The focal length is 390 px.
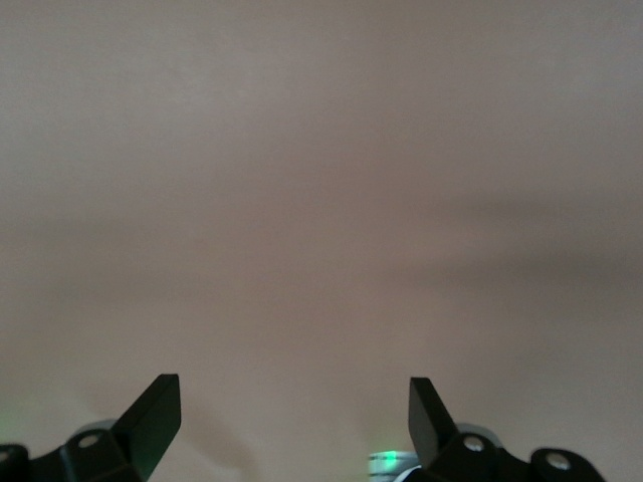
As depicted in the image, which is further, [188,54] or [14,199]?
[14,199]

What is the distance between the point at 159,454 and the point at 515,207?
51.9cm

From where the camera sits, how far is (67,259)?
616mm

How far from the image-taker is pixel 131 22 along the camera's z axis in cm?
49.9

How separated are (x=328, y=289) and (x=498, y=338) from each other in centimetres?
27.0

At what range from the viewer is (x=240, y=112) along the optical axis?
52.1 centimetres

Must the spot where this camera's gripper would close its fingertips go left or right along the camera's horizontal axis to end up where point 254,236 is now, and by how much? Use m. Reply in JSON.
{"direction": "left", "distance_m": 0.091}

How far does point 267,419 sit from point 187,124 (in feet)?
1.644

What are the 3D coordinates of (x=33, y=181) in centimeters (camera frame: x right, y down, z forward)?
(-43.8, -9.3, 58.0)

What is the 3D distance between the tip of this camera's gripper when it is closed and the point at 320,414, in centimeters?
55.0

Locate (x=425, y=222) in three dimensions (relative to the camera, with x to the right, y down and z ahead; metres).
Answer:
(0.141, -0.028, 0.542)

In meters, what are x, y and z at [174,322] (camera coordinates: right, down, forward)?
(-0.245, 0.131, 0.634)

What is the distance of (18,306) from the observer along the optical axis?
655 mm

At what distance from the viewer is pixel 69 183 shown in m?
0.576

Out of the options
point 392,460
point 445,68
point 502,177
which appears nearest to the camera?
point 445,68

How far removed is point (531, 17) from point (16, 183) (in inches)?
29.32

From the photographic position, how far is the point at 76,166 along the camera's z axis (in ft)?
1.858

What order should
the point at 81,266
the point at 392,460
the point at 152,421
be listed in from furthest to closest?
the point at 392,460 → the point at 81,266 → the point at 152,421

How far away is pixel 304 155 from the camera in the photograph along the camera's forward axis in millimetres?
529

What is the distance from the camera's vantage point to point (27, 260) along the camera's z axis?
0.625 meters

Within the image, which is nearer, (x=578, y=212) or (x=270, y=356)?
(x=578, y=212)

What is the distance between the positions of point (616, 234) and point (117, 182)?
0.706 metres

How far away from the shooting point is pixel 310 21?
0.478m

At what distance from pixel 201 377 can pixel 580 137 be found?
26.35 inches

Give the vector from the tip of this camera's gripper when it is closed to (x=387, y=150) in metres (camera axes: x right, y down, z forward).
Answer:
(0.095, -0.183, 0.353)

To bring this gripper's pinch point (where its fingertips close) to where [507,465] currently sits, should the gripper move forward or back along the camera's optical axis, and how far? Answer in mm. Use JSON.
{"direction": "back", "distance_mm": 63}

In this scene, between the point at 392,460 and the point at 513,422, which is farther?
the point at 392,460
